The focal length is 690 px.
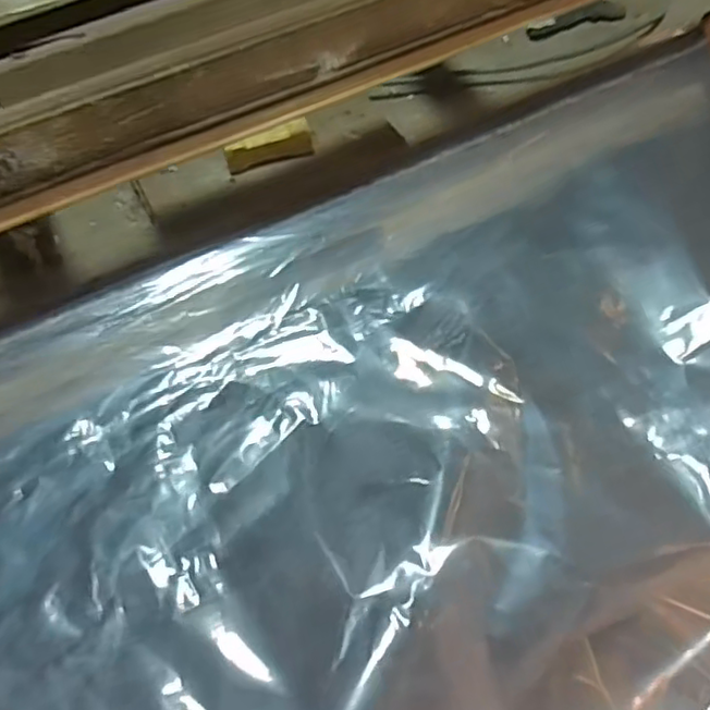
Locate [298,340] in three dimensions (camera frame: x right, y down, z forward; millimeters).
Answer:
(-28, -7, 343)

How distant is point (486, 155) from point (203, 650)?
28.4cm

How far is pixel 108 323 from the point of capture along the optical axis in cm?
33.4

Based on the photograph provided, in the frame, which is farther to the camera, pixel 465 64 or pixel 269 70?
pixel 465 64

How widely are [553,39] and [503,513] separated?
33.9 centimetres

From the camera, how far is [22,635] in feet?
0.919

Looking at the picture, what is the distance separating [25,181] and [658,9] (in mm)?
428

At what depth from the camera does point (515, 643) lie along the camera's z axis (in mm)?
269

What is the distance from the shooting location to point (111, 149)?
0.949ft

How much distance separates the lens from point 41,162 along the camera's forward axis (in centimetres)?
28.0

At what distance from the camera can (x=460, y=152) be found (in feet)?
1.245

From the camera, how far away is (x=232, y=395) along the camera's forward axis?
0.330 metres

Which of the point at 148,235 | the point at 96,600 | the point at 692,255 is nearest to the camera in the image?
the point at 96,600

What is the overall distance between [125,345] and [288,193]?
0.124 meters

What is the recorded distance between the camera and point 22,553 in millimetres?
294

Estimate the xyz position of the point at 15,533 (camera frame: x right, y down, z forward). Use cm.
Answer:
(-14.7, 7.7, 29.9)

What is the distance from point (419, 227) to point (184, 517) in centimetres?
18.7

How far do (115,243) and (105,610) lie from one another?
20.2cm

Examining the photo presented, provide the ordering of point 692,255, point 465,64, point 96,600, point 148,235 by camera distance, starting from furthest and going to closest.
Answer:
1. point 465,64
2. point 148,235
3. point 692,255
4. point 96,600

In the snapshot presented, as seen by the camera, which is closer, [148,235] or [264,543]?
[264,543]

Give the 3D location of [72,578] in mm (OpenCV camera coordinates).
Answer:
(-118, 93, 288)

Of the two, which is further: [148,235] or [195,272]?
[148,235]

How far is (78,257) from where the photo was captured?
0.385 m
